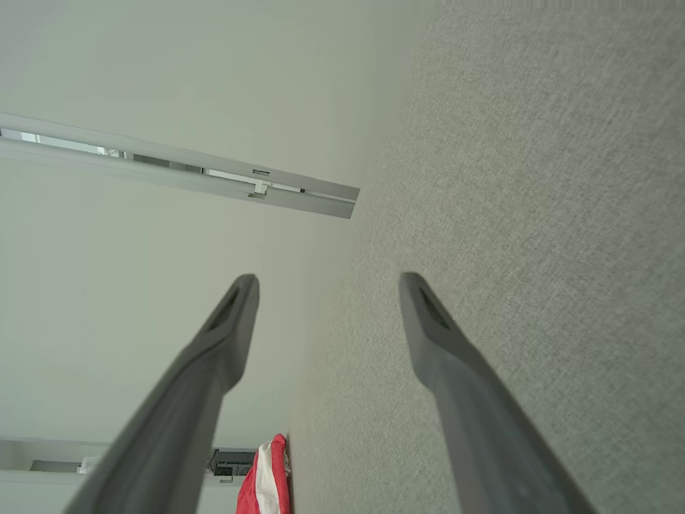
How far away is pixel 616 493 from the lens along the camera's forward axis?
0.439 ft

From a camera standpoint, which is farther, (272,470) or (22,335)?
(22,335)

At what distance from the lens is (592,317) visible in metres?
0.148

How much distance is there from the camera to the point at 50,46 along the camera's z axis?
549 millimetres

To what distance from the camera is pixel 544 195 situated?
17.5 centimetres

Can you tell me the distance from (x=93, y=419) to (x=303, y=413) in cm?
91.8

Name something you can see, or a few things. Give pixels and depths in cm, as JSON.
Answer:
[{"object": "garment", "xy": [265, 479], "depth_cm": 55.5}]

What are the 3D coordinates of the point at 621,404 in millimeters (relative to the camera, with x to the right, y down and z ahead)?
(104, 55, 136)

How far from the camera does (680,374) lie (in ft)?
0.395

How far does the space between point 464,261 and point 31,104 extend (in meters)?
0.791

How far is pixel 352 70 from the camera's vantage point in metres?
0.654

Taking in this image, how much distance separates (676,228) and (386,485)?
24.9 centimetres

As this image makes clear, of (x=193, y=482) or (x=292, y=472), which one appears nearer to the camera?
(x=193, y=482)

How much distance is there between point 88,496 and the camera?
5.0 cm

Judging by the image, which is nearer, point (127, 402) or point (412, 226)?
point (412, 226)

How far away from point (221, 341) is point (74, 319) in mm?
1008

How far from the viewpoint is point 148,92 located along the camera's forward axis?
0.614 metres

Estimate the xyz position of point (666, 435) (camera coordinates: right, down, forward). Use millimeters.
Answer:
(110, 60, 122)
